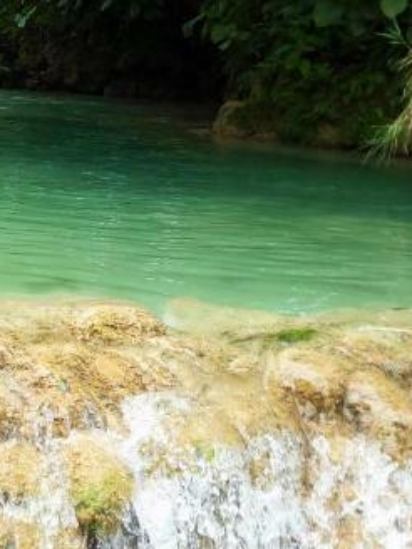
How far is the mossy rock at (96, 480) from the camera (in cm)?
369.7
